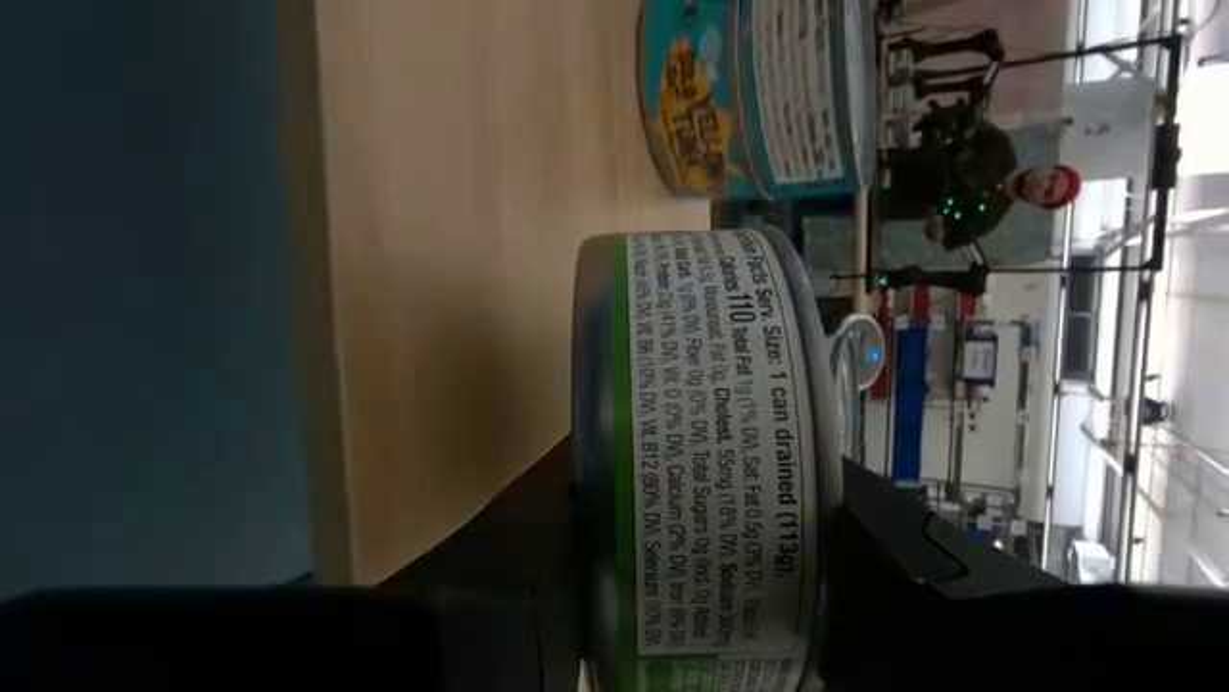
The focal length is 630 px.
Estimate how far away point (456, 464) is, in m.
0.13
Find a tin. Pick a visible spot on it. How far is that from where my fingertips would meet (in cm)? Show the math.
Where the fingertips would meet: pixel (677, 455), depth ≈ 10.9 cm
Tin: pixel (705, 425), depth ≈ 7.7 cm
Forward = object depth - fingertip depth = 7.7 - 10.9 = -3.2 cm
Right of the fingertips ≈ 0.0 cm
Down from the fingertips ≈ -0.9 cm
Distance = √(forward² + right² + down²) = √((-3.2)² + 0.0² + (-0.9)²) = 3.3 cm
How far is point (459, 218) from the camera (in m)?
0.13
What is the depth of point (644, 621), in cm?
7.7
